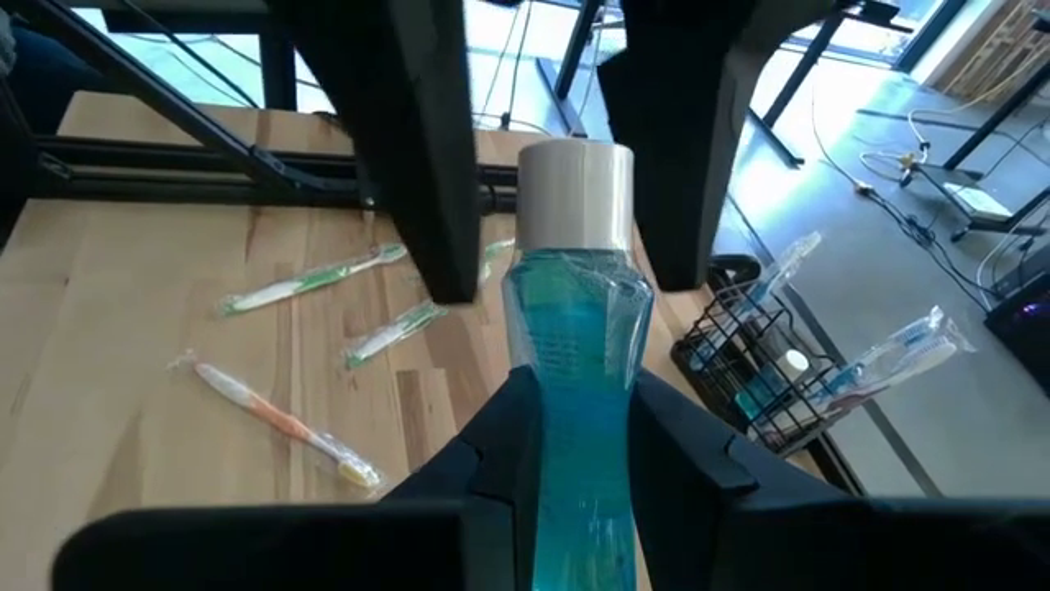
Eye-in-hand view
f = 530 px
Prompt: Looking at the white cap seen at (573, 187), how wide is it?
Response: ~2.1cm

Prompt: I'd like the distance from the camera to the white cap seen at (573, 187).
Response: ~9.6cm

